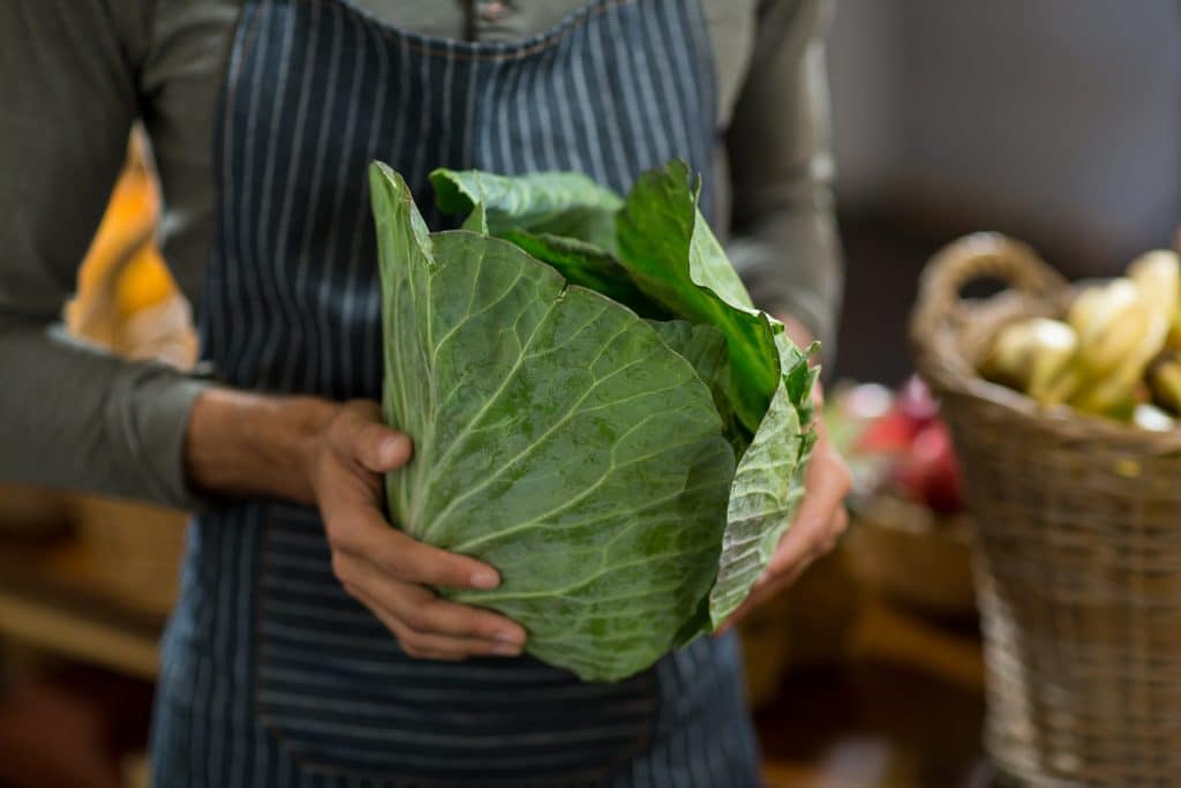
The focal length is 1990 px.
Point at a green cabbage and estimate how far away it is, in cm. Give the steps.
Position in the image: (586, 406)
Opposite edges: (476, 173), (692, 637)
Size in the image = sqrt((692 - 476)^2 + (637 - 173)^2) = 512 px
True size: about 28.0 cm
Distance from the camera = focal length * true size / size in the image = 1990 * 28.0 / 512 = 108.8 cm
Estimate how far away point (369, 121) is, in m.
1.255
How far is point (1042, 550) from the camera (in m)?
1.444
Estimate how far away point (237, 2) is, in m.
1.222
